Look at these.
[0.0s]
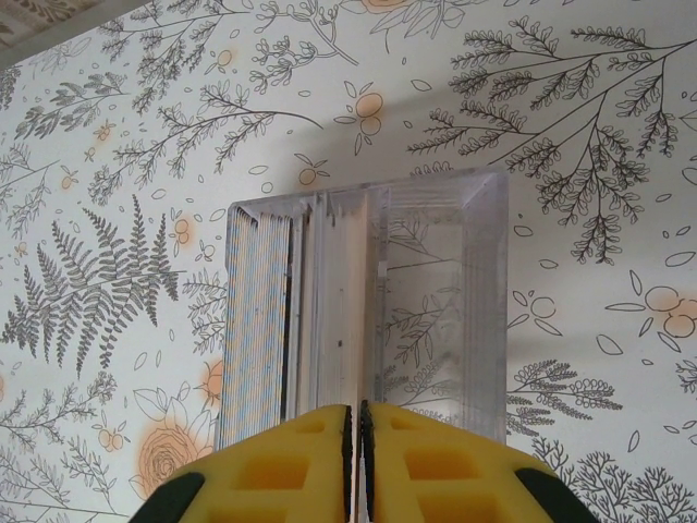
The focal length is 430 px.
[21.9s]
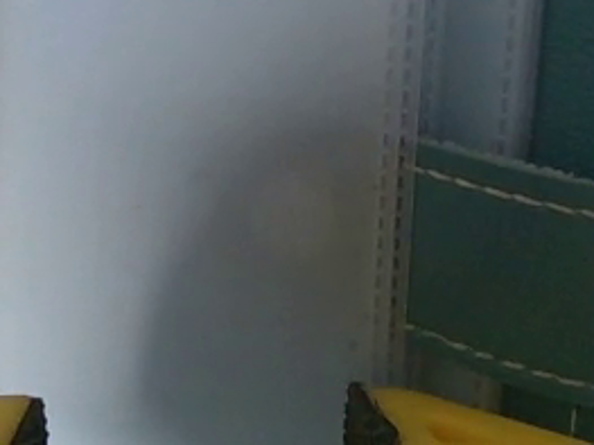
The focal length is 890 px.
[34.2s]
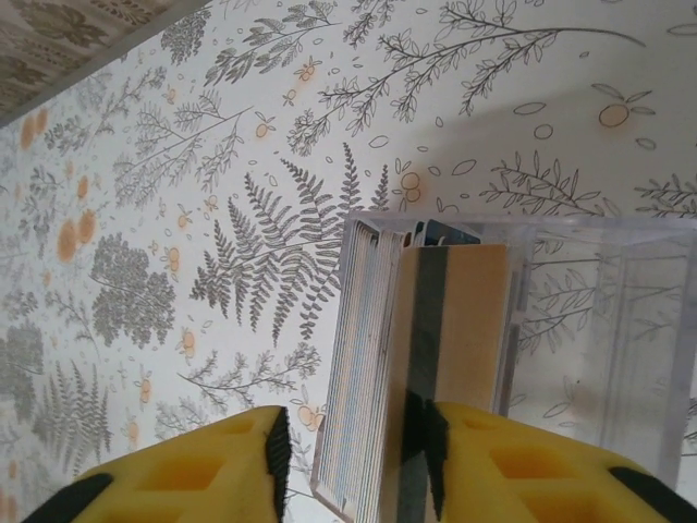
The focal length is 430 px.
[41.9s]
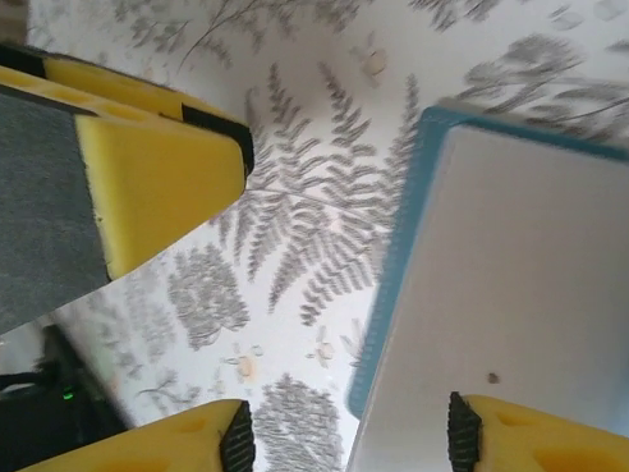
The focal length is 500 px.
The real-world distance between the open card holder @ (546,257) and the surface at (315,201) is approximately 0.090 m.
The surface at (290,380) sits 0.206 m from the camera.
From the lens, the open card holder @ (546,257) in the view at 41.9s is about 0.124 m away.
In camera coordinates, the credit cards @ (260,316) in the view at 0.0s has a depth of 0.149 m.
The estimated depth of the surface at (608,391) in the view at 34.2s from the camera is 0.140 m.
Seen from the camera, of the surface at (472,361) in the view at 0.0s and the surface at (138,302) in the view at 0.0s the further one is the surface at (138,302) in the view at 0.0s.
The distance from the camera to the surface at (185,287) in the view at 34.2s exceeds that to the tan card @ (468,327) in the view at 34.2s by 0.178 m.
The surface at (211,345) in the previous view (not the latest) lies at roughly 0.261 m from the camera.
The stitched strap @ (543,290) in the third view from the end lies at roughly 0.090 m from the camera.
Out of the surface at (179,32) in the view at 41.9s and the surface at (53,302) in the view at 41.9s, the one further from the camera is the surface at (179,32) in the view at 41.9s.
